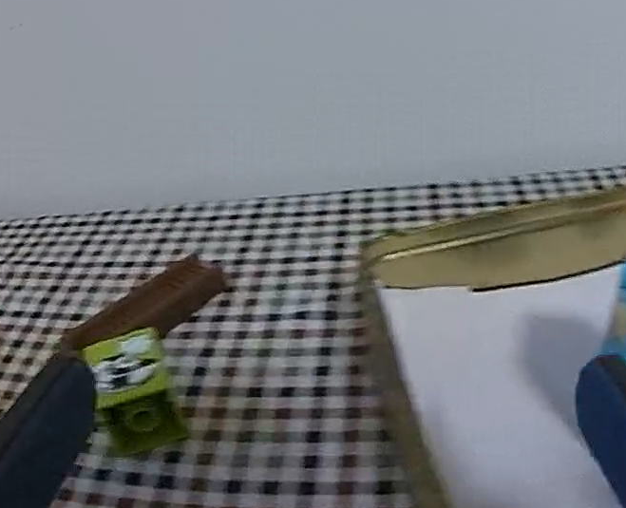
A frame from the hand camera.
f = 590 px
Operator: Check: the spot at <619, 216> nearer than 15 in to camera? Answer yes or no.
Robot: Yes
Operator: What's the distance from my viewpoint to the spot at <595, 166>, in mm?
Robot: 368 mm
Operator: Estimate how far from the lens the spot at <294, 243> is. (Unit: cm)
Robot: 32.9 cm
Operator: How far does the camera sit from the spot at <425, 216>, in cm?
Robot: 33.7 cm
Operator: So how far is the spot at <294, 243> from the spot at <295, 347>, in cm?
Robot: 8.3 cm
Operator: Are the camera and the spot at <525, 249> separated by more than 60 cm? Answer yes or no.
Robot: No
